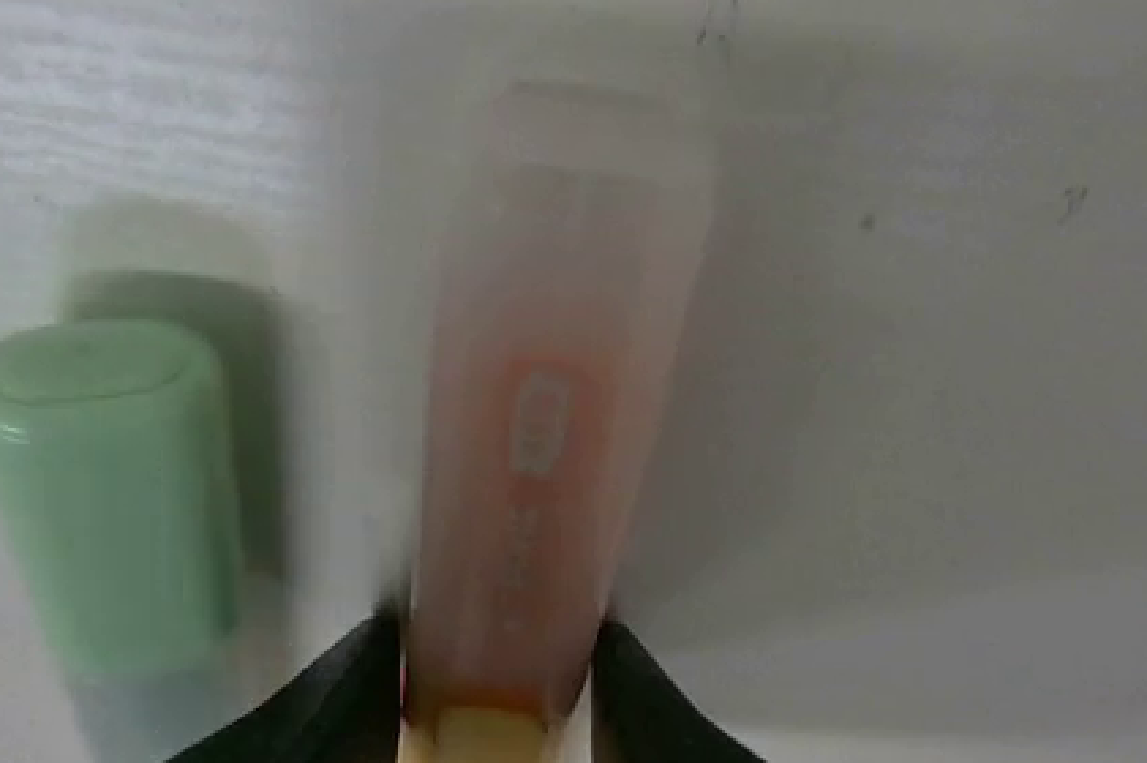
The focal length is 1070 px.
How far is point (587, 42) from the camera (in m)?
0.088
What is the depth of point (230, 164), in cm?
9.7
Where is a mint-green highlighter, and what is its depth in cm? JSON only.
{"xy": [102, 431], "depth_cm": 10.2}
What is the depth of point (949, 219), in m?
0.098
